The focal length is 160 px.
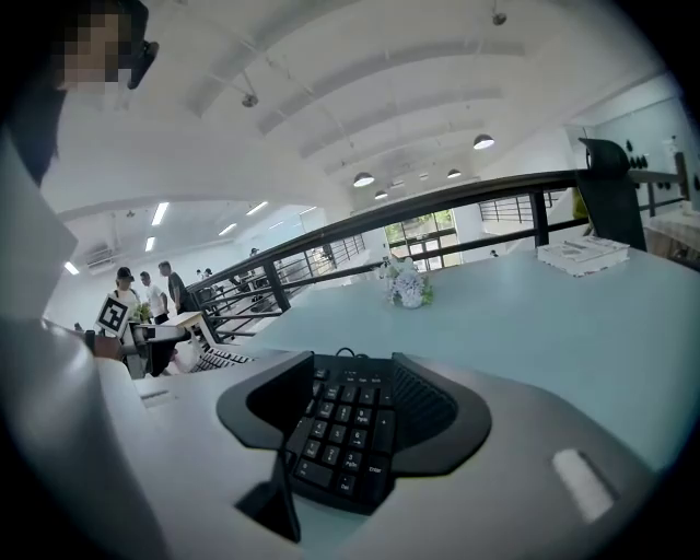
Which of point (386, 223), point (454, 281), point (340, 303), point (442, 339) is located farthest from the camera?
point (386, 223)

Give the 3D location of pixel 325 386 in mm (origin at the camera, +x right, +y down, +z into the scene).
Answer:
(-28, 122, 157)

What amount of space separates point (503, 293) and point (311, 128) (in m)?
4.063

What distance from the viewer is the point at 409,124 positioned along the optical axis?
117.37 inches

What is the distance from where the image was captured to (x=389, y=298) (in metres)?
0.399

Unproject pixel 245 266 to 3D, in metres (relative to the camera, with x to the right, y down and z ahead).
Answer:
(-0.686, -0.049, 0.965)

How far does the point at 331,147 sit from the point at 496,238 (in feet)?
14.139

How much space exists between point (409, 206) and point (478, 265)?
1.074ft

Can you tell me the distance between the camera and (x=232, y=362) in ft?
0.836

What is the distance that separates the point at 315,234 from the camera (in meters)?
0.753

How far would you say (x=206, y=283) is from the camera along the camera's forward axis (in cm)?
125.6

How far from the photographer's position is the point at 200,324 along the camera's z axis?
1113mm

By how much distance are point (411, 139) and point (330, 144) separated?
2.171 m

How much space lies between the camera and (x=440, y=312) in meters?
0.298

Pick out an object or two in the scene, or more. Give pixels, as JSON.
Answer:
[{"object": "keyboard", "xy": [343, 433]}]

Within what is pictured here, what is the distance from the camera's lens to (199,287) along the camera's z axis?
1323mm

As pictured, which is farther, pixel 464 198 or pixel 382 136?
pixel 382 136

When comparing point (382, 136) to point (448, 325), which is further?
point (382, 136)
